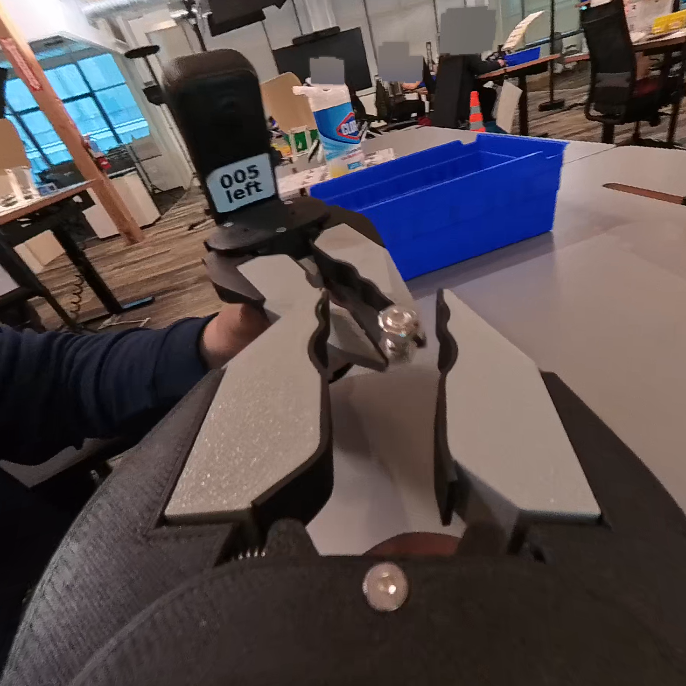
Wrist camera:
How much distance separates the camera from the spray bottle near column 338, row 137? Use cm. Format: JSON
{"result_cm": 75.7}

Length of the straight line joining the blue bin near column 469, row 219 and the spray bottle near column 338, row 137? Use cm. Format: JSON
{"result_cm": 47.3}

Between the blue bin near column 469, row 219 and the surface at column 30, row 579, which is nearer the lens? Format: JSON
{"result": "surface at column 30, row 579"}

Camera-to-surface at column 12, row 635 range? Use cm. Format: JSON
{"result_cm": 26.7}

